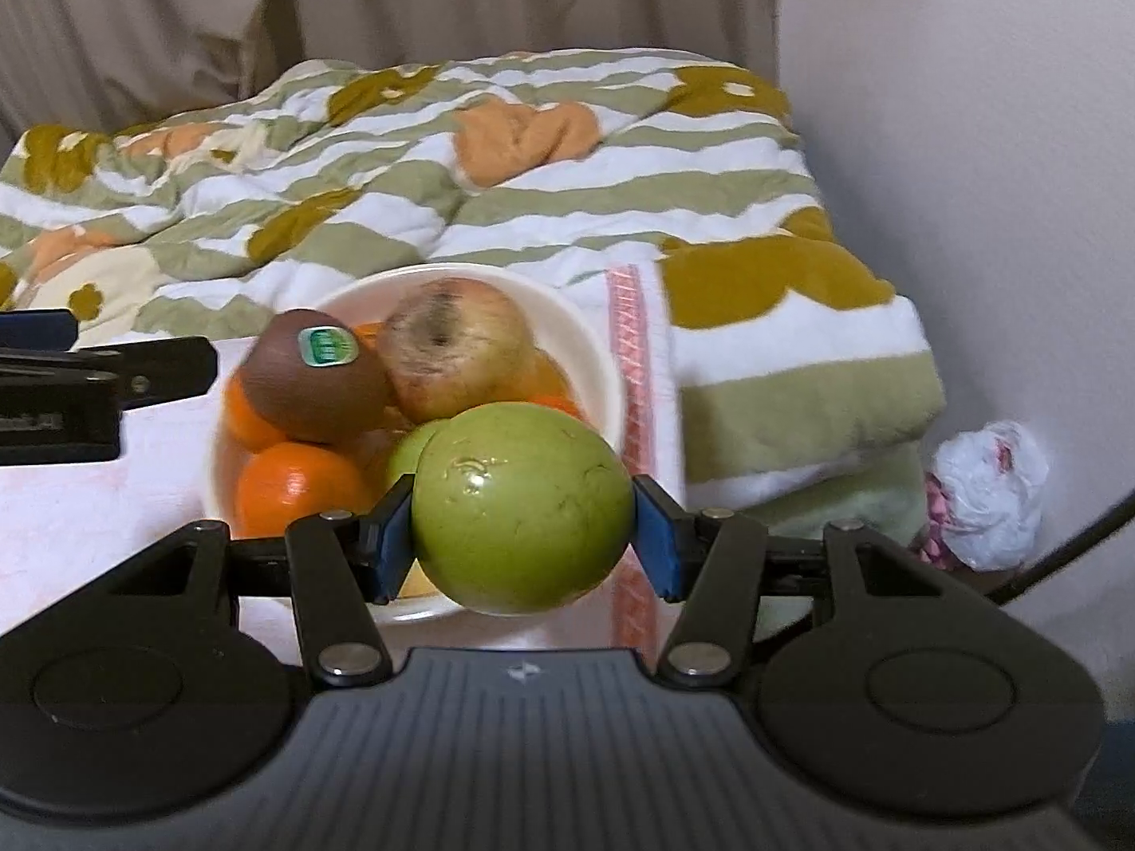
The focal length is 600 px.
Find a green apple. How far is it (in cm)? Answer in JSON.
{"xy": [520, 497], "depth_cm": 11.0}
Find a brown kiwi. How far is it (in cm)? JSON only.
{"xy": [321, 385], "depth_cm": 22.2}
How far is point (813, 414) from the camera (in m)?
0.399
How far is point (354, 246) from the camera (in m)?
0.666
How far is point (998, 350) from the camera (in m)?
0.513
